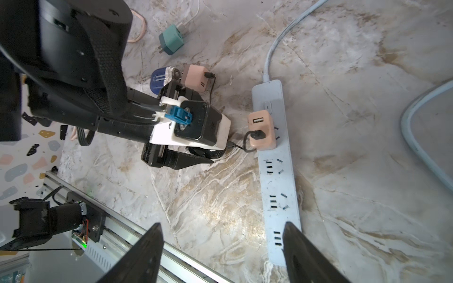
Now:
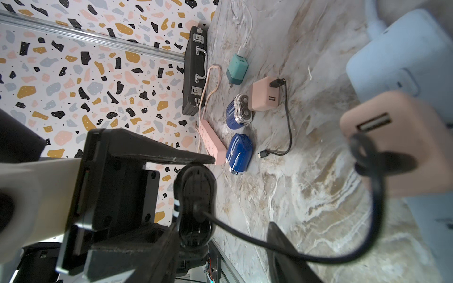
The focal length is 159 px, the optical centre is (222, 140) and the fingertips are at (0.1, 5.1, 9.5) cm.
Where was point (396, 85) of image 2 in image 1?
[266, 107]
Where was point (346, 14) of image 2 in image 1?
[256, 59]
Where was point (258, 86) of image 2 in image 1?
[195, 70]
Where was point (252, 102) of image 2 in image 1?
[185, 80]
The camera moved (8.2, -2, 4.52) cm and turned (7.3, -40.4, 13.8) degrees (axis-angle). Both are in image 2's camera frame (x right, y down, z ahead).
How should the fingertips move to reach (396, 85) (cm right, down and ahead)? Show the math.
In image 1: (266, 107)
Lens distortion: small
Without the rotation = (266, 107) rotated by (-7.3, 40.4, -13.8) degrees = (432, 79)
Disparity in x = 432 - 396 = 36 px
Pixels from centre = 432 - 222 = 210 px
Depth = (focal length * move right - pixels from centre * move ahead) / disparity = (159 * 8.2 - 210 * 4.52) / 36 = (1303.8 - 949.2) / 36 = 354.6 / 36 = 9.9 cm
Right of the camera ≈ 10.9 cm
Down from the camera ≈ -3.2 cm
Offset = (right, down, depth) - fingertips = (10.9, -3.2, 9.9) - (0.1, 5.1, 9.5) = (10.8, -8.3, 0.4) cm
Is that point where the fingertips would close? no
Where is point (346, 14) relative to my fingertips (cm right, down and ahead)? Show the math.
In image 1: (256, 59)
Lens distortion: small, but non-square pixels can throw off triangulation
Depth ≈ 15.1 cm
Right of the camera ≈ 11.8 cm
Down from the camera ≈ -11.2 cm
Offset = (right, down, depth) - fingertips = (11.8, -11.2, 15.1) - (0.1, 5.1, 9.5) = (11.7, -16.3, 5.6) cm
Is that point where the fingertips would close? no
